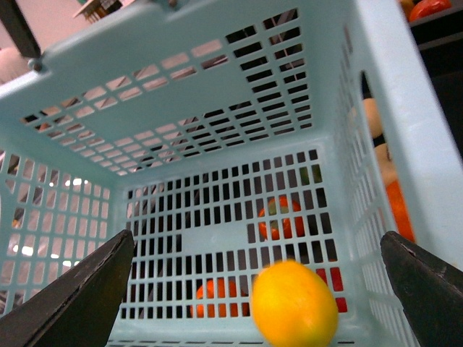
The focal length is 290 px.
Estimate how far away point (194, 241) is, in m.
0.37
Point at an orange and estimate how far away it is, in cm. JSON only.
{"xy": [293, 303], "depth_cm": 23.1}
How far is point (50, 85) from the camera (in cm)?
25.4
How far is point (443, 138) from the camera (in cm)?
11.4
